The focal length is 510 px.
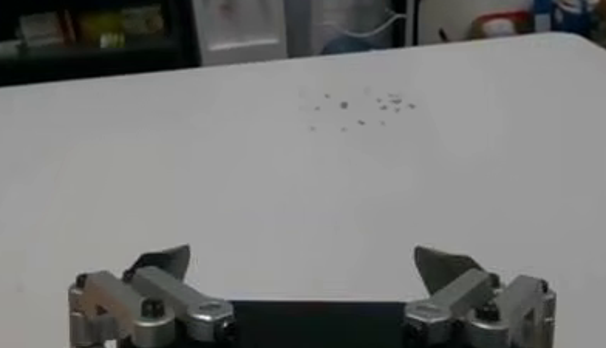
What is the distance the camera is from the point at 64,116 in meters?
0.553

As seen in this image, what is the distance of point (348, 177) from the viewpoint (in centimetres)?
42.7

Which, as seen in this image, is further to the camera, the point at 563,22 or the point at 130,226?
the point at 563,22

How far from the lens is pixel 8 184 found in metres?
0.445

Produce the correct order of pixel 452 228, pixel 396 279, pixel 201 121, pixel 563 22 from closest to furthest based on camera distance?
1. pixel 396 279
2. pixel 452 228
3. pixel 201 121
4. pixel 563 22

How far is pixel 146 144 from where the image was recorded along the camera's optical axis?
19.29 inches

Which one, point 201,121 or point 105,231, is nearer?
point 105,231

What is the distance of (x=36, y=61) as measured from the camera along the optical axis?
1.703 m

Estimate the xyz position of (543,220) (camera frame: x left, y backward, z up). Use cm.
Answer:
(-17.0, -37.0, -3.2)

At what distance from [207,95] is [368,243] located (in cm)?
30.3

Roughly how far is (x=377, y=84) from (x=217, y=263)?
0.313m

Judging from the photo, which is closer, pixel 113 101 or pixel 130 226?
pixel 130 226

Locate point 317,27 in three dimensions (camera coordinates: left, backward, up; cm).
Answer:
(-5.2, -182.7, 53.9)

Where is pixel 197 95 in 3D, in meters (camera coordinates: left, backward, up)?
(0.124, -0.580, 0.092)

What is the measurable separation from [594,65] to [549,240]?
32.5 centimetres

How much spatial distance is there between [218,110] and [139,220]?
0.186m

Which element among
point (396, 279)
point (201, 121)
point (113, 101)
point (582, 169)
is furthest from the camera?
point (113, 101)

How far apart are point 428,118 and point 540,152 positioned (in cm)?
10.6

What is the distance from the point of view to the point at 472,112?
1.662 ft

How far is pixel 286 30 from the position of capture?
1.836 meters

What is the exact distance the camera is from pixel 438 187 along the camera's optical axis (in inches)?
16.06

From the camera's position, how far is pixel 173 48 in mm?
1713

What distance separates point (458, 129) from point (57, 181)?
372mm
